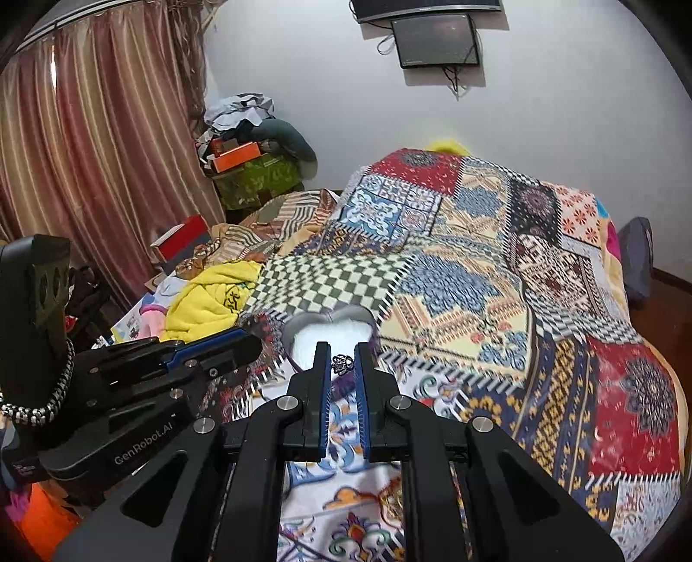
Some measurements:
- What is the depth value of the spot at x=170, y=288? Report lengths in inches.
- 30.1 in
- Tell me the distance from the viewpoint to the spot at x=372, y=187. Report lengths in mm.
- 631 mm
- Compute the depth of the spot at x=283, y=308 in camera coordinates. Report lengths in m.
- 0.347 m
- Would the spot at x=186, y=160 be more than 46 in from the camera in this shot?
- yes
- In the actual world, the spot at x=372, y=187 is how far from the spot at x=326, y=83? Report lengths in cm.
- 113.9 cm
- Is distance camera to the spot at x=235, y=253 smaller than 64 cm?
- no
